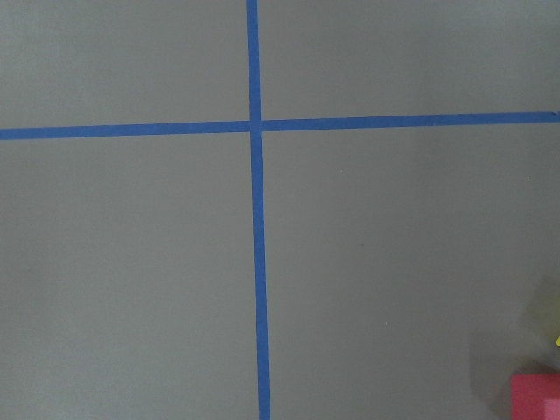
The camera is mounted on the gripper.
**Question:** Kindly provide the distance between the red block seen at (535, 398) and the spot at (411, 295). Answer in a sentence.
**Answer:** The vector from the red block seen at (535, 398) to the spot at (411, 295) has a length of 12.2 centimetres.

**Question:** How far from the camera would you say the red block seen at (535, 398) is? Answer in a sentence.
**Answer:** The depth of the red block seen at (535, 398) is 32.3 centimetres.

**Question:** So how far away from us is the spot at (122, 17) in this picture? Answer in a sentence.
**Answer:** The distance between the lens and the spot at (122, 17) is 36.4 centimetres.

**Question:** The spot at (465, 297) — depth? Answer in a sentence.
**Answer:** By my estimate, the spot at (465, 297) is 36.2 centimetres from the camera.

